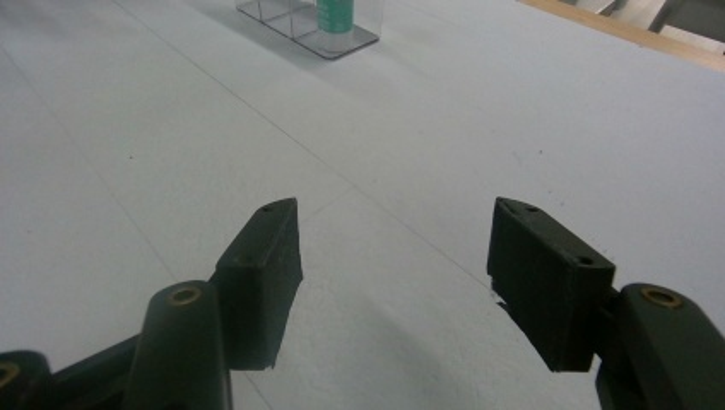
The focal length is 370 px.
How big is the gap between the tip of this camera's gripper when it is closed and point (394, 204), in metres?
0.075

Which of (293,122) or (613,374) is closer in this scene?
(613,374)

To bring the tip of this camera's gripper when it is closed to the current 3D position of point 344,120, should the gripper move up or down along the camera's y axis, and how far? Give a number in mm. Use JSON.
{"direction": "up", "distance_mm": 58}

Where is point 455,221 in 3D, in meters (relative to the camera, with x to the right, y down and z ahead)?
(0.046, 0.008, 0.182)

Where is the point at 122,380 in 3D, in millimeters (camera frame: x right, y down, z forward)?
(-40, 29, 61)

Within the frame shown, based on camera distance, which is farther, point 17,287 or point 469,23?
point 469,23

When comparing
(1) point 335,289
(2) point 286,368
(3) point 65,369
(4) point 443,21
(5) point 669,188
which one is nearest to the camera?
(3) point 65,369

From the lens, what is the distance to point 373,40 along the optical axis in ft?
0.969

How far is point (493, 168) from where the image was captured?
0.207 metres

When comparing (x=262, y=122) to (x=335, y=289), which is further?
(x=262, y=122)

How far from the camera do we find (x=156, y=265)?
0.158 m

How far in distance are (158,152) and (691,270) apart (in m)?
0.272

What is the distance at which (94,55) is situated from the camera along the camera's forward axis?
0.873 ft

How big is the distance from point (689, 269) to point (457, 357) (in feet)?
0.401

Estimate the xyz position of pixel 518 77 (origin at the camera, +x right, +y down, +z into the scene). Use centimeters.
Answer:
(11.5, -9.3, 27.2)

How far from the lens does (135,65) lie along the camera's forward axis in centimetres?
26.0

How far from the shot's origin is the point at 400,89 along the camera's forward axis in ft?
0.836

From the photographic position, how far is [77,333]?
138 millimetres

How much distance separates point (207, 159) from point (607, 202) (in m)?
0.215

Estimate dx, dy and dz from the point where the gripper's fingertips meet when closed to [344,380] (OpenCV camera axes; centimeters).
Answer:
(-1.5, 5.6, 2.0)

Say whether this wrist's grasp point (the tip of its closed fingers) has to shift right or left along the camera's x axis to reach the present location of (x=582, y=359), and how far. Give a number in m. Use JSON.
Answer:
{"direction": "right", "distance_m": 0.035}

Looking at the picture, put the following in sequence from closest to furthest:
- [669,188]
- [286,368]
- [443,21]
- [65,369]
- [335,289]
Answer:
[65,369], [286,368], [335,289], [669,188], [443,21]

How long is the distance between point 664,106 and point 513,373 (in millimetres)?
235

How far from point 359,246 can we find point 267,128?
0.326 feet

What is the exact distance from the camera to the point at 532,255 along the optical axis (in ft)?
0.262

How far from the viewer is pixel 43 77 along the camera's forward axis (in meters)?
0.245

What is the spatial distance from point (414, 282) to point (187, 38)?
26.3 cm
